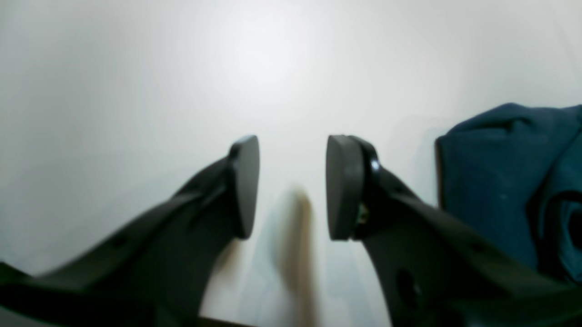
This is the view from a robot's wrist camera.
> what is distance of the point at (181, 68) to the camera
5.6 inches.
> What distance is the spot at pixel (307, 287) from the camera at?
5.9 inches.
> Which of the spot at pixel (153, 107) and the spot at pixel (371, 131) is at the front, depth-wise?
The spot at pixel (153, 107).
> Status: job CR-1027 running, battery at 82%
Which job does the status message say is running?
CR-1027
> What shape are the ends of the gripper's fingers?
Blunt, with rounded corners
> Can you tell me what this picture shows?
Two dark gripper fingers reach over a smooth, pale surface, with a crumpled dark blue cloth lying off to the right.
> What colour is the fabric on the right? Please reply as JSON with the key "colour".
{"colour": "dark blue"}
